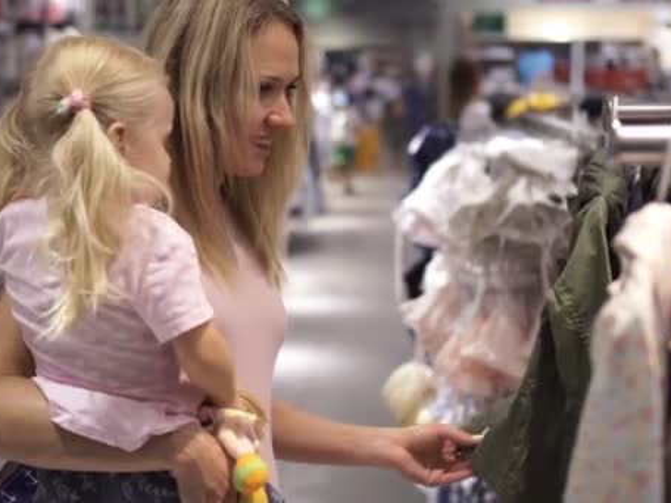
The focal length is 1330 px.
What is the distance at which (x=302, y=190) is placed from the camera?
12655 mm

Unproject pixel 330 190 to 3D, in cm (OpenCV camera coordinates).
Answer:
(-7, -82, 1787)

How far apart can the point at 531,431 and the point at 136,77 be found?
65 centimetres

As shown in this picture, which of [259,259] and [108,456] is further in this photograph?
[259,259]

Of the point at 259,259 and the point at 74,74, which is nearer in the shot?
the point at 74,74

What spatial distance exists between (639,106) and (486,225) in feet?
6.45

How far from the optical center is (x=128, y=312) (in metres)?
1.57

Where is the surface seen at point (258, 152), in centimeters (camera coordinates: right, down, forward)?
(-11, -14, 191)

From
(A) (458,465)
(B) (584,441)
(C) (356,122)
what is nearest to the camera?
(B) (584,441)

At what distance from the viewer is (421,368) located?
4001 mm

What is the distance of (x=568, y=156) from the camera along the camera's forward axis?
11.7 ft

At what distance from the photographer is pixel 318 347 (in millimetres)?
7597

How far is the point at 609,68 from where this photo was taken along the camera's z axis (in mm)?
10390

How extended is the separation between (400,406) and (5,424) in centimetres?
252

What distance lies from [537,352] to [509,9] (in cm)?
1119

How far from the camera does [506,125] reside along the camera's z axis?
24.0ft

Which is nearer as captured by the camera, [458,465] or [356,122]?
[458,465]

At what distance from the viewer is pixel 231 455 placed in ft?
5.27

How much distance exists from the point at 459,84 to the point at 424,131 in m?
2.26

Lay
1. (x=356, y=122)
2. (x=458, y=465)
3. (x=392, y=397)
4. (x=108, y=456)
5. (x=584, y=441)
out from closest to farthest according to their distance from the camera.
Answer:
(x=584, y=441) < (x=108, y=456) < (x=458, y=465) < (x=392, y=397) < (x=356, y=122)

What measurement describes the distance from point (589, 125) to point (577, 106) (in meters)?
0.15

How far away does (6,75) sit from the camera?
9001 millimetres

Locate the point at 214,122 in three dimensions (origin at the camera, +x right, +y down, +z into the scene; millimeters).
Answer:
(-170, -181, 1870)
